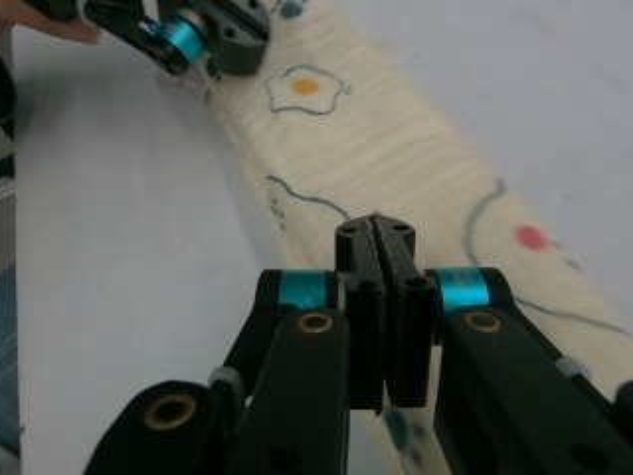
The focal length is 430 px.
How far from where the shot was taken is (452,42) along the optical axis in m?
0.181

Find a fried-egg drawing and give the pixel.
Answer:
(303, 90)

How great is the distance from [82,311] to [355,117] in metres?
0.141

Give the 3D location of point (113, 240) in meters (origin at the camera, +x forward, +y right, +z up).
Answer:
(0.197, -0.092, -0.001)

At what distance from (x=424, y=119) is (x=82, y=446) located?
0.175m

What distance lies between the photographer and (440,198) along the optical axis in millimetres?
118

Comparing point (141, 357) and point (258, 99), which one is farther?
point (258, 99)

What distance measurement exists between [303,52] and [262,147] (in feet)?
0.181

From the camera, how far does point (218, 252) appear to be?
0.569ft

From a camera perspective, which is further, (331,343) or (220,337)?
(220,337)

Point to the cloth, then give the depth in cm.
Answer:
[372, 127], 16.9 cm

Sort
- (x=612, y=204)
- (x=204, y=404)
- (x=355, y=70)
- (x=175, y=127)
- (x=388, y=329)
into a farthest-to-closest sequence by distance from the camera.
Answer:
(x=175, y=127) > (x=355, y=70) > (x=612, y=204) > (x=388, y=329) > (x=204, y=404)

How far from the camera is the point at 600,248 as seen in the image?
126 millimetres

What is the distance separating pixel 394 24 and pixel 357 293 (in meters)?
0.166

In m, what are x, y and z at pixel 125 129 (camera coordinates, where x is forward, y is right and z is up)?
(0.231, -0.102, 0.058)

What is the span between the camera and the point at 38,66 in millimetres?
298

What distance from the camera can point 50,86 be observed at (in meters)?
0.280

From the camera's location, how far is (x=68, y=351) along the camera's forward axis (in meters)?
0.178

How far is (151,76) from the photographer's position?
0.245 m
